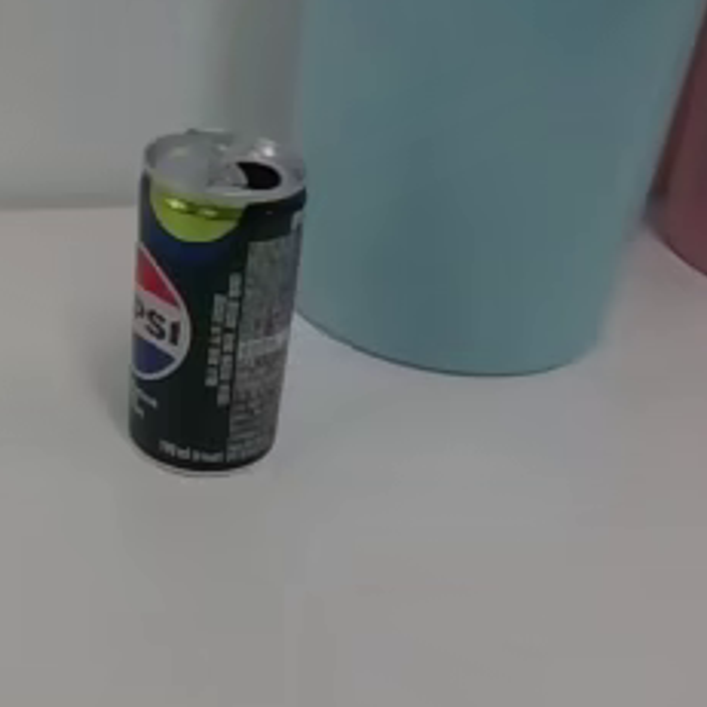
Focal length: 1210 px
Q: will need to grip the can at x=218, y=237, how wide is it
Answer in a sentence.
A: The breadth of the can at x=218, y=237 is about 50 mm.
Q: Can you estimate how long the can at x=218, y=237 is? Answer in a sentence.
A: End to end, the can at x=218, y=237 spans about 111 mm.
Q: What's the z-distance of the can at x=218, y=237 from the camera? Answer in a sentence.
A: The can at x=218, y=237 is at a depth of 361 mm.
